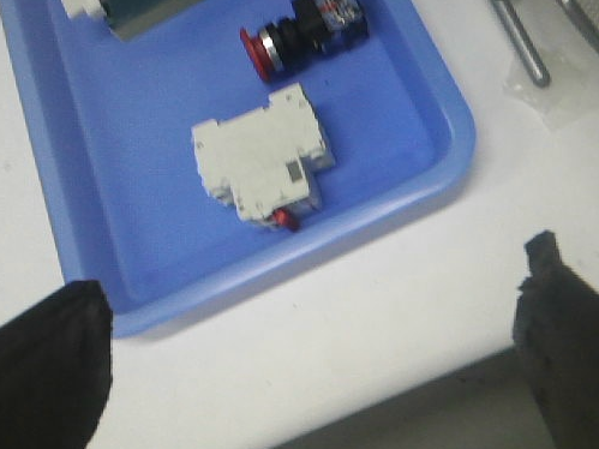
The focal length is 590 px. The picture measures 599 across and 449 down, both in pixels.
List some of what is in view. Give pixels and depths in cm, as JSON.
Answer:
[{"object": "white switch", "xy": [258, 157], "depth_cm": 33.2}, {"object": "button", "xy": [303, 24], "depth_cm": 35.2}, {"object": "blue tray", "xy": [432, 97], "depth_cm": 32.7}]

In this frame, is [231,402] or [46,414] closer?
[46,414]

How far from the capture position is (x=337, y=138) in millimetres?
360

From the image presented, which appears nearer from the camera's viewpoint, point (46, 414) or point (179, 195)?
point (46, 414)

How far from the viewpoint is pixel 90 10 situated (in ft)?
1.246

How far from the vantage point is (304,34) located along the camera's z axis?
35.3 centimetres

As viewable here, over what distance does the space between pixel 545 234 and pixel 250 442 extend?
248 millimetres

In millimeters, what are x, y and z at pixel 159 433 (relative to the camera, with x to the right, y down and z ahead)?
(-80, 118, 351)

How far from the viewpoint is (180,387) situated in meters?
0.353

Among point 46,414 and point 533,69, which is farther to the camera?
point 533,69

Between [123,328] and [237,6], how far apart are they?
22.1 centimetres

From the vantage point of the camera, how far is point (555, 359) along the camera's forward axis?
9.6 cm

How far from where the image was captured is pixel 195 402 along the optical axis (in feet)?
1.146

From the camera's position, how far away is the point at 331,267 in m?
0.345

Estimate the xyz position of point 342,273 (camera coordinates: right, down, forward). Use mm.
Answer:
(25, 28, 343)

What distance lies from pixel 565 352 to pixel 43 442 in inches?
3.06

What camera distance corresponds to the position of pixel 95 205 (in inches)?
14.84

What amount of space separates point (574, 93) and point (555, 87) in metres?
0.011
